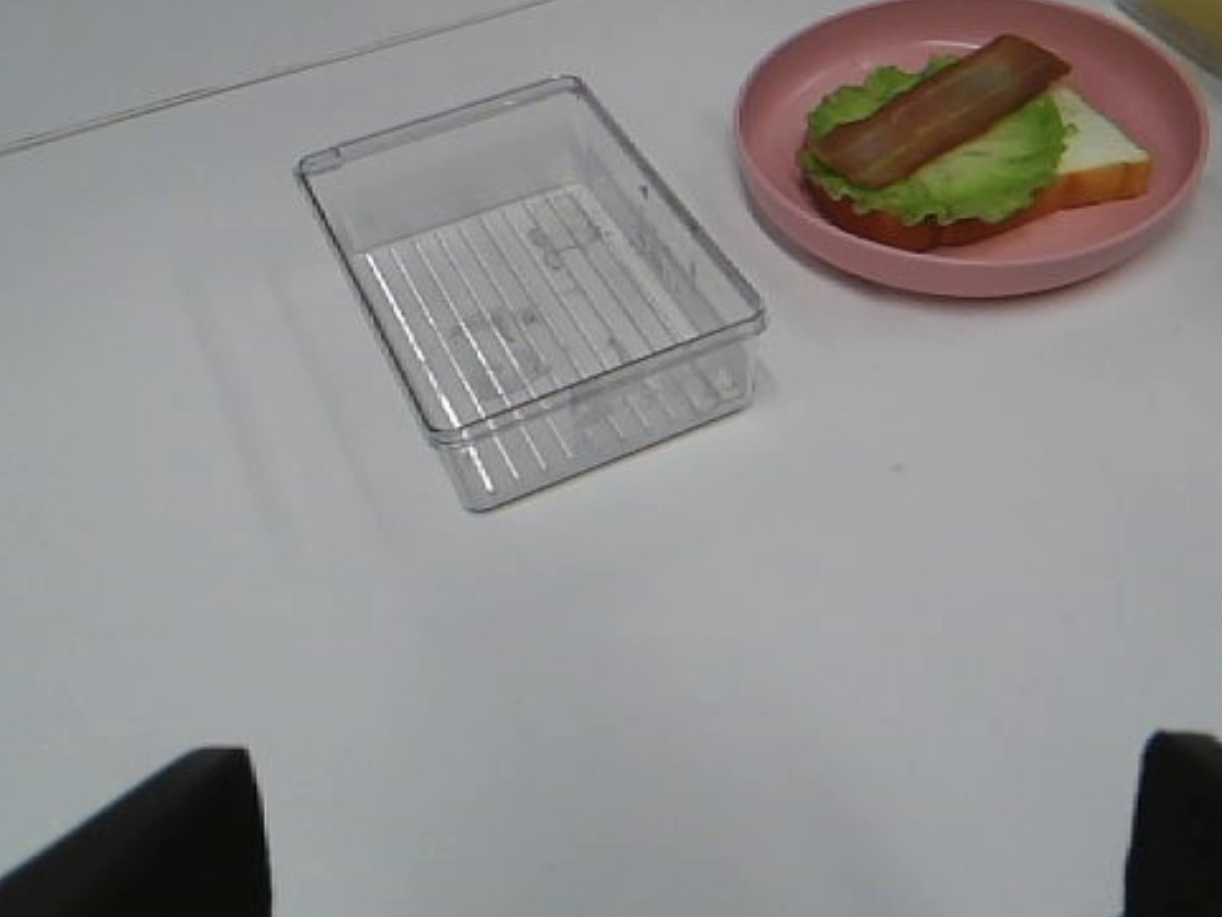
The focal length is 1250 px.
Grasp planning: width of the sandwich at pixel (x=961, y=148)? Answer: Roughly 5.4 in
